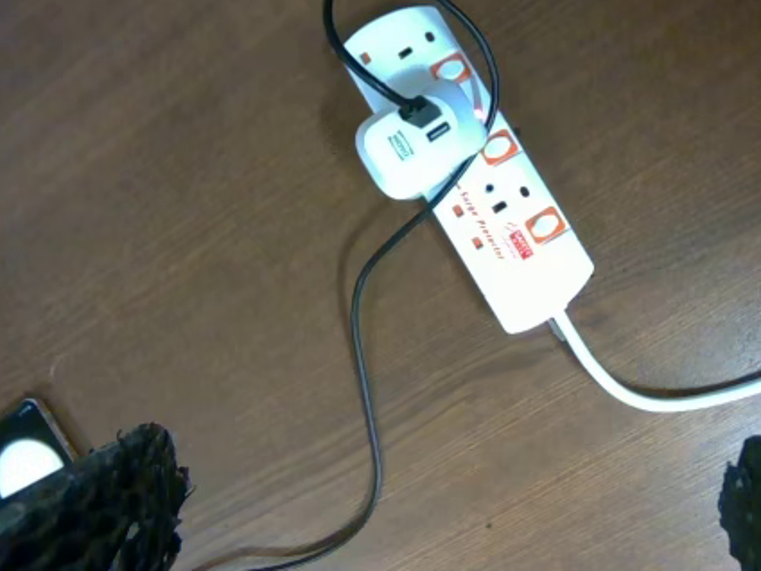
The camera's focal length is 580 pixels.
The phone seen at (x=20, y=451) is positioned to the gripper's left.
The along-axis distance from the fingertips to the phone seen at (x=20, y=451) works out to 23 cm.
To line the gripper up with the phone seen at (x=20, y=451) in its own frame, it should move 31 cm to the left and 23 cm down.
